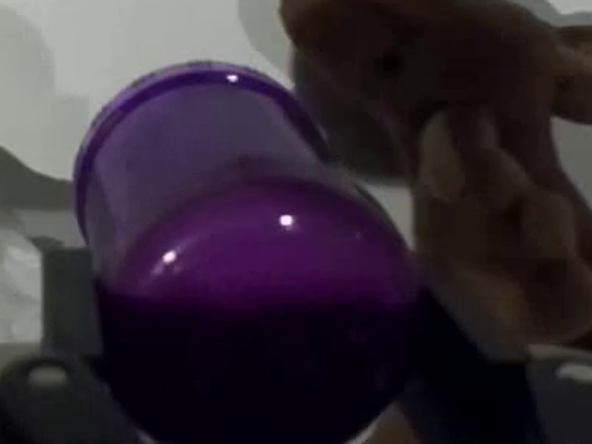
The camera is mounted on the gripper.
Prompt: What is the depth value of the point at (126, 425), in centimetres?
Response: 11.5 cm

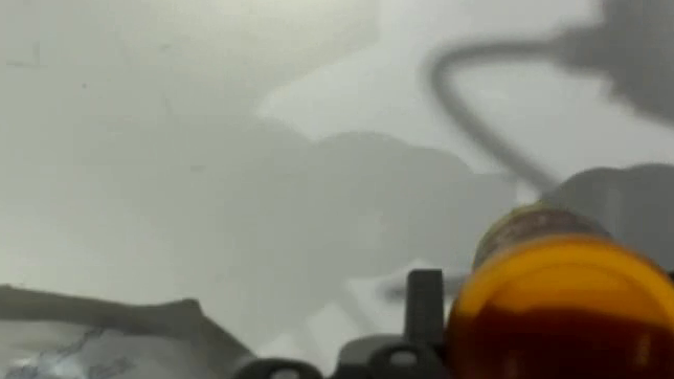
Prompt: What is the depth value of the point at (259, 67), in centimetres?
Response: 27.9 cm

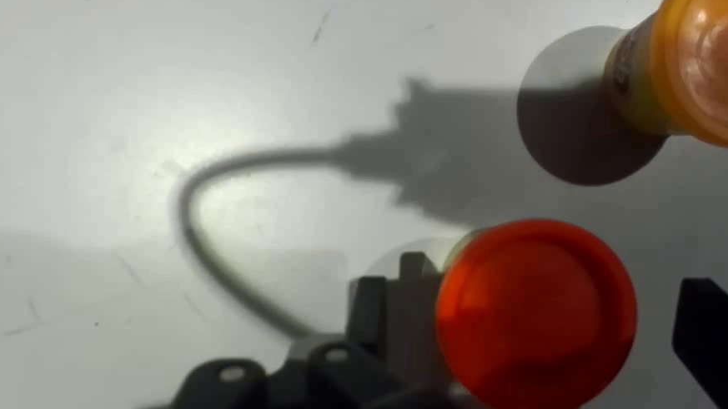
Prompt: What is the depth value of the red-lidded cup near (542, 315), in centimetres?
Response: 15.3 cm

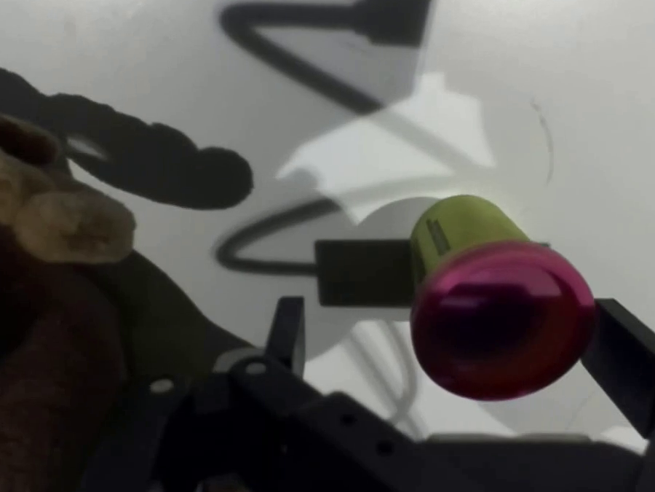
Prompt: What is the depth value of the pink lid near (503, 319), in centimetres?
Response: 14.7 cm

